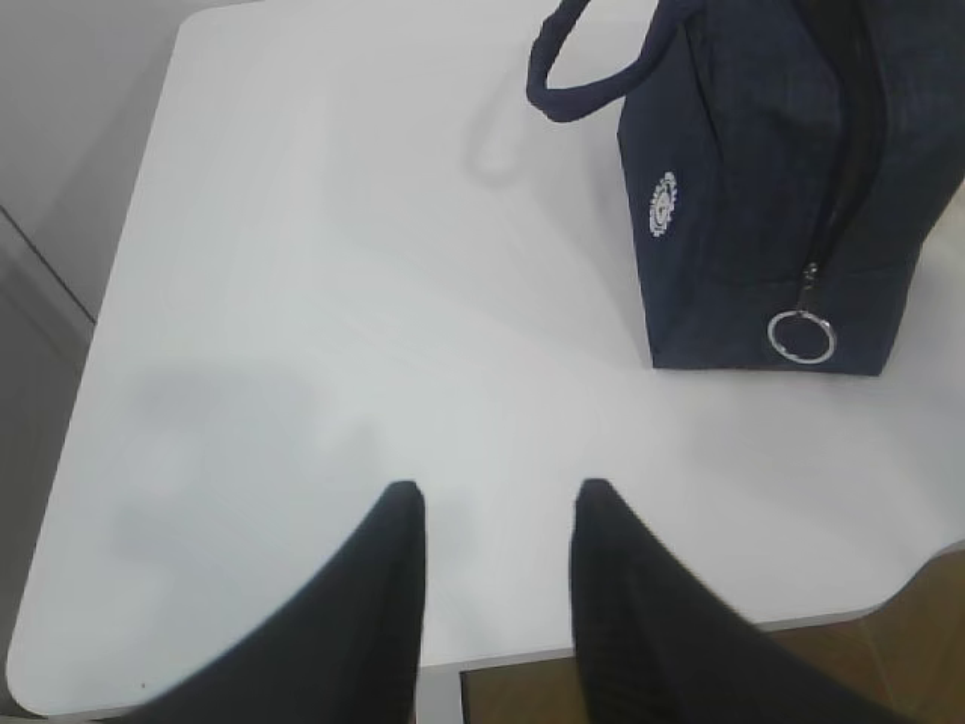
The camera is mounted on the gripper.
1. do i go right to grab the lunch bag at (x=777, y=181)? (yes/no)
yes
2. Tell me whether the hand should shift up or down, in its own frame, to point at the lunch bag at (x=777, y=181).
up
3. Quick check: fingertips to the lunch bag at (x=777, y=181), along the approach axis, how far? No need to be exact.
21 centimeters
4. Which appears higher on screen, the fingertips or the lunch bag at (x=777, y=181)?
the lunch bag at (x=777, y=181)
